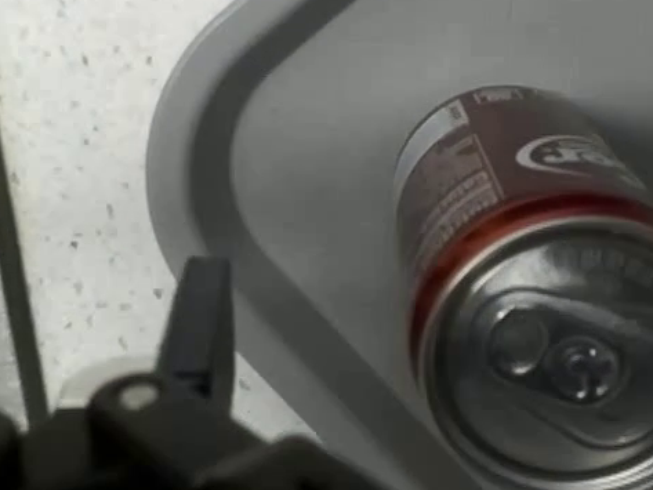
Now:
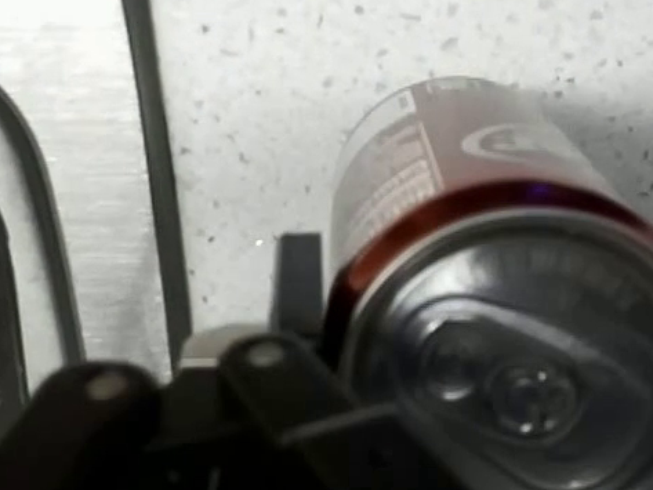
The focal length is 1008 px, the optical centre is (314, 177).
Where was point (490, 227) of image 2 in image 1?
moved
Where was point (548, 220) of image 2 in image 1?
moved
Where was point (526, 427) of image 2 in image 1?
moved
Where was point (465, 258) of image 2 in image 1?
moved
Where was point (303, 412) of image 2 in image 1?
on the gripper
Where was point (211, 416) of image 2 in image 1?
on the gripper
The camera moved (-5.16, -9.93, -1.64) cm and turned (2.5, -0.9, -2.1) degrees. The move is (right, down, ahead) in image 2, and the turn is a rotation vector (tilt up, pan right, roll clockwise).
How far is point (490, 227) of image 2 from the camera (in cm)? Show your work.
Match in image 1: it moved, so can't triangulate
Depth ≈ 13.9 cm
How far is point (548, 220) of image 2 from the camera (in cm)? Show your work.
Match in image 1: it moved, so can't triangulate
Depth ≈ 13.9 cm
